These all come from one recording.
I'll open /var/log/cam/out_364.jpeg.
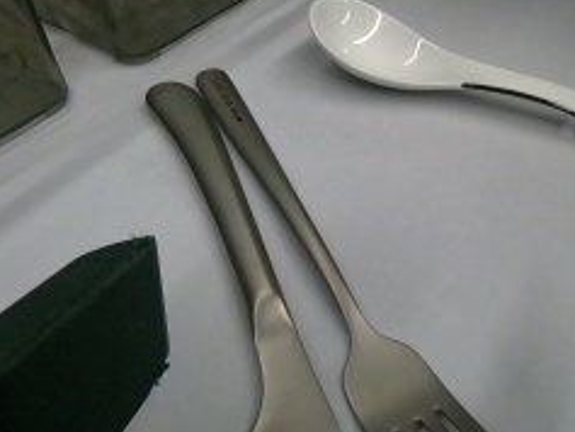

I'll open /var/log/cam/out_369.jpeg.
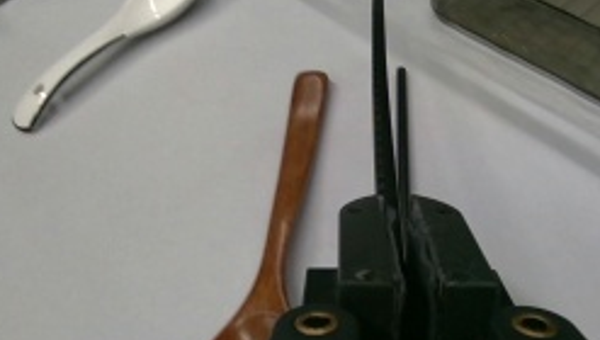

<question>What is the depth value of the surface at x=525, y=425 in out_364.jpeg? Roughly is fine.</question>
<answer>Approx. 0.12 meters</answer>
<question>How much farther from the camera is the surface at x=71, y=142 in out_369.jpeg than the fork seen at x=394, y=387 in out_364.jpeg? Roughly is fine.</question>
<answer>0.12 meters</answer>
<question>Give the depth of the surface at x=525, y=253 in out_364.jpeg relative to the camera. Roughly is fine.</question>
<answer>Approx. 0.16 meters</answer>
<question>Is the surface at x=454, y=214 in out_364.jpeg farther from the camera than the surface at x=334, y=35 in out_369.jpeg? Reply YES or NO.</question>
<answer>NO</answer>
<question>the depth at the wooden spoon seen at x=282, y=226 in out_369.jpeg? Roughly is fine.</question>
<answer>Approx. 0.19 meters</answer>
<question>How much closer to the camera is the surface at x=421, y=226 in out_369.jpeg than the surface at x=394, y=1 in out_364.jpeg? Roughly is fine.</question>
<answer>0.17 meters</answer>
